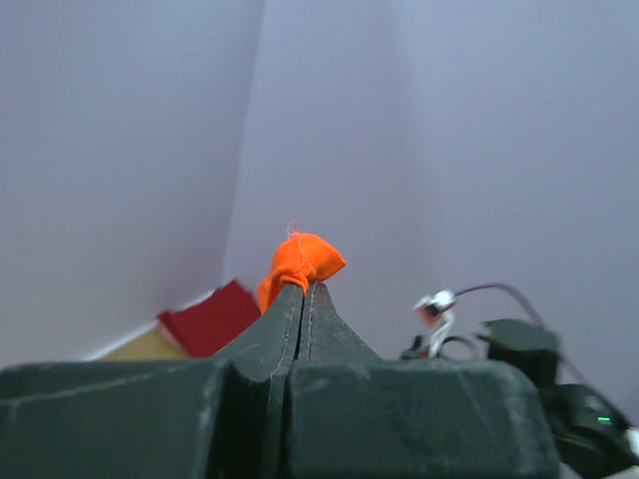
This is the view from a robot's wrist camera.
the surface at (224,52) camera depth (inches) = 29.8
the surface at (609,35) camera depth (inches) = 21.5
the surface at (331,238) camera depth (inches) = 34.9
